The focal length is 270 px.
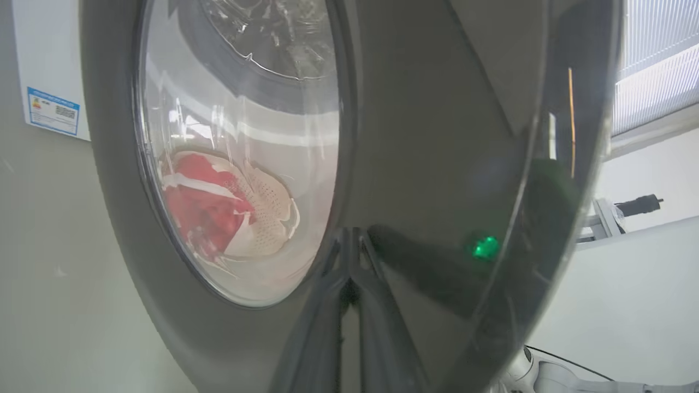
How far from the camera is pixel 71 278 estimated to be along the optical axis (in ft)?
1.560

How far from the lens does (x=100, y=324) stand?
0.480m

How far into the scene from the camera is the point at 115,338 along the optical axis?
487 mm

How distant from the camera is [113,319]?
1.633 feet

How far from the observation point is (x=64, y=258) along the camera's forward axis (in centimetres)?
47.8

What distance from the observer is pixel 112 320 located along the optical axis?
0.495 metres

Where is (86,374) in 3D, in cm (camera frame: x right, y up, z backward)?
(-47.6, -29.9, -43.4)

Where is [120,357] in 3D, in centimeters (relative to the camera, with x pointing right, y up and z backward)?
(-44.6, -29.0, -47.9)

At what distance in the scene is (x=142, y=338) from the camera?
51.7cm

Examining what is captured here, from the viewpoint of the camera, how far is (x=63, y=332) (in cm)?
43.7

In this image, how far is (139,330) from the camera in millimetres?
520
